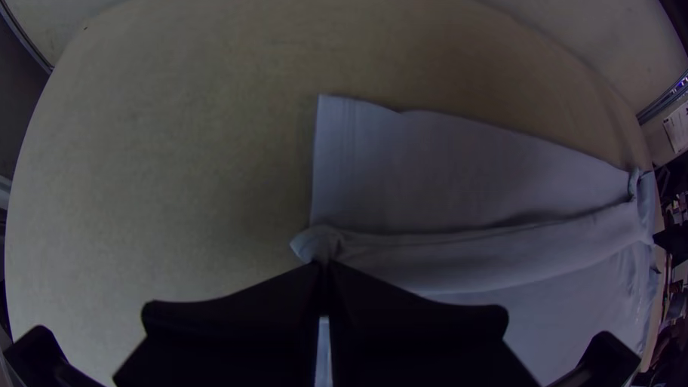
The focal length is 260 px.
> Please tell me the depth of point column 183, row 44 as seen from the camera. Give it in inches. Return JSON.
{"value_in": 5.8}
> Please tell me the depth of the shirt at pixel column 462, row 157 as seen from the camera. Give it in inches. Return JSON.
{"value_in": 5.6}
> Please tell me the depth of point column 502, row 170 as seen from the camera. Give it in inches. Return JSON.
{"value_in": 5.7}
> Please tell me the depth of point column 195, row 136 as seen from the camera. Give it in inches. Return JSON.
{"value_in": 5.0}
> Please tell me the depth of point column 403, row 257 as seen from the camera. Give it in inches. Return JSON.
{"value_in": 4.8}
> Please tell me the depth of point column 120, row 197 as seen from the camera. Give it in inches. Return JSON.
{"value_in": 4.4}
